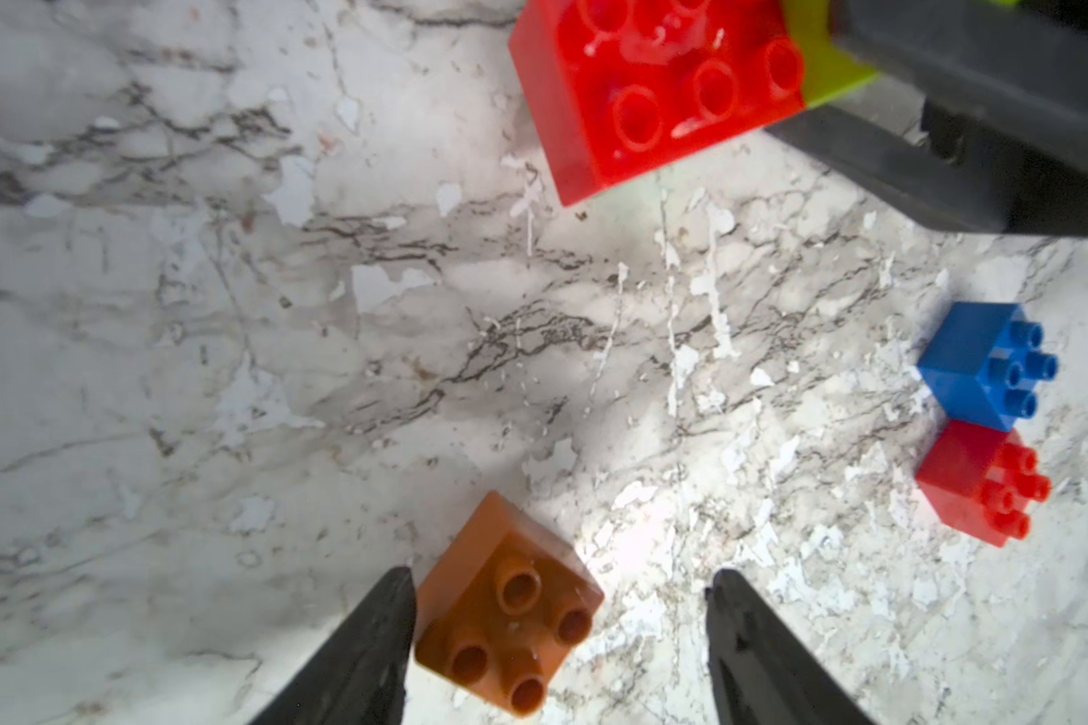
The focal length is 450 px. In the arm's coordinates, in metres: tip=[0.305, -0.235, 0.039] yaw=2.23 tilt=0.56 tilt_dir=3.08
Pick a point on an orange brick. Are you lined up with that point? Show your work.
Orange brick: pixel (510, 595)
Spot straight below the gripper: (552, 577)
Gap right in the picture ≈ -0.010 m
Gap up in the picture ≈ -0.001 m
Picture right, in the arm's axes = (cos(yaw), sin(yaw)) = (cos(2.23), sin(2.23)) = (-0.612, 0.790)
Picture up, in the arm's axes = (-sin(yaw), cos(yaw)) = (-0.790, -0.612)
Move = gap right × picture right + gap up × picture up = -0.010 × (-0.612, 0.790) + (-0.001) × (-0.790, -0.612) = (0.007, -0.007) m
Goal = tip + move = (0.305, -0.235) + (0.007, -0.007) = (0.312, -0.242) m
Length of the move = √(0.007² + (-0.007)²) = 0.010 m
Lined up (within 0.02 m)? 0.010 < 0.02, so yes
